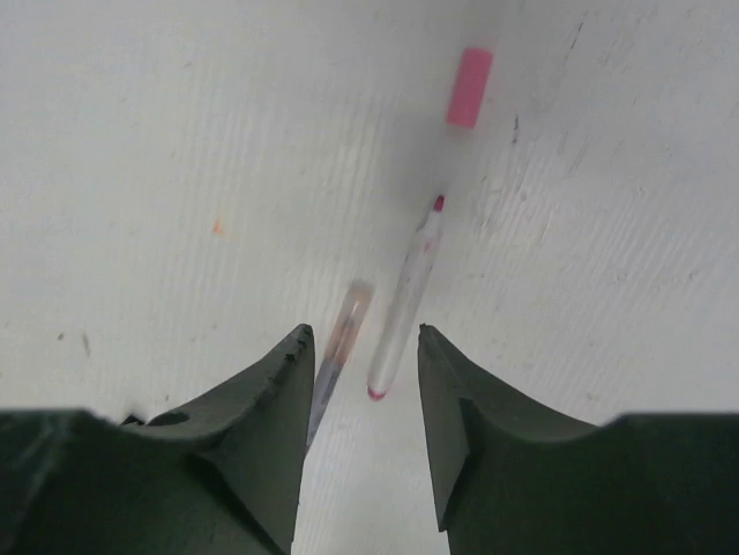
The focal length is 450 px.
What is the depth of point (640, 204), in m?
0.20
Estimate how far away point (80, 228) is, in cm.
24.0
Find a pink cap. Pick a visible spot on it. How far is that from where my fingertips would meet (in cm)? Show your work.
Where the fingertips would meet: at (366, 334), depth: about 14.9 cm
Pink cap: at (476, 64), depth: about 18.3 cm
Forward = object depth - fingertip depth = 18.3 - 14.9 = 3.4 cm
Right of the fingertips: about 4.4 cm
Down from the fingertips: about -10.6 cm
Straight-line distance = sqrt(forward^2 + right^2 + down^2) = sqrt(3.4^2 + 4.4^2 + (-10.6)^2) = 12.0 cm
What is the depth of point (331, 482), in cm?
27.7
